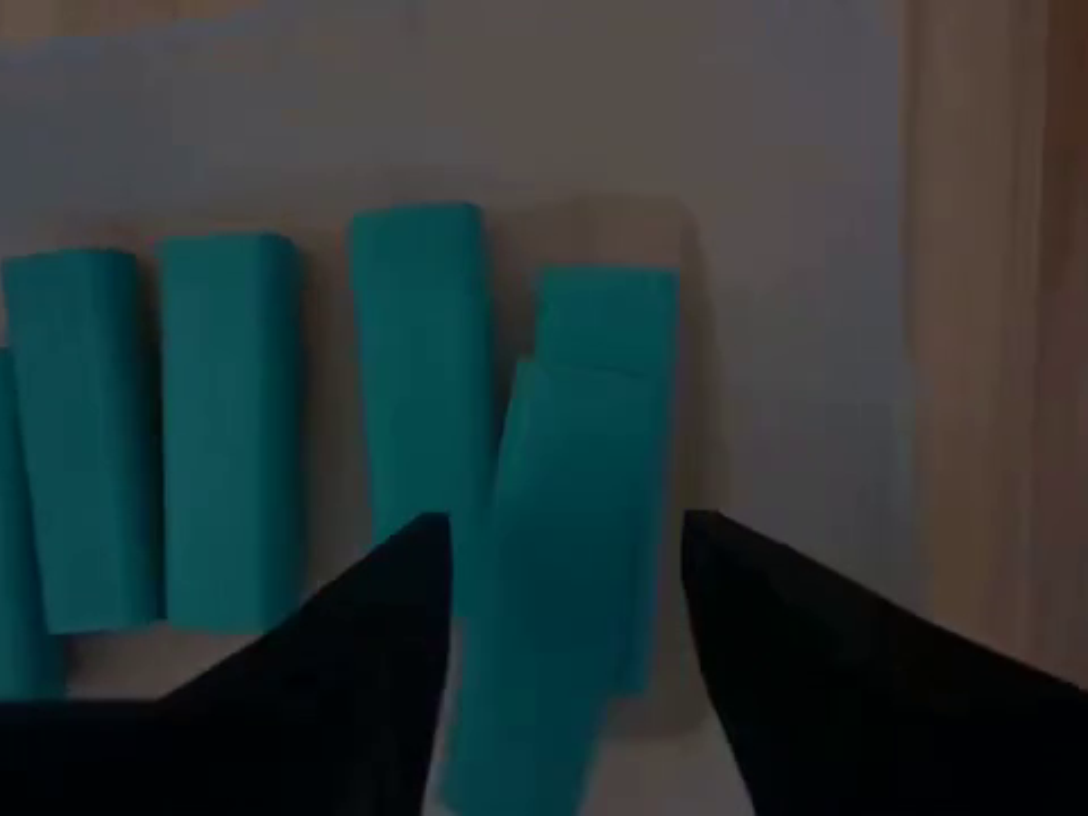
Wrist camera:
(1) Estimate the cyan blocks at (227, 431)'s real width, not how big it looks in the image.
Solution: 2.5cm
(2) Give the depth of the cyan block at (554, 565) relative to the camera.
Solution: 12.2cm
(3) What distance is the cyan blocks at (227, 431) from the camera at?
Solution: 13.6cm
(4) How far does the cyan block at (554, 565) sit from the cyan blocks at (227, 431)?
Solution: 6.5cm
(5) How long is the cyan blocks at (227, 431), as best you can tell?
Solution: 7.4cm
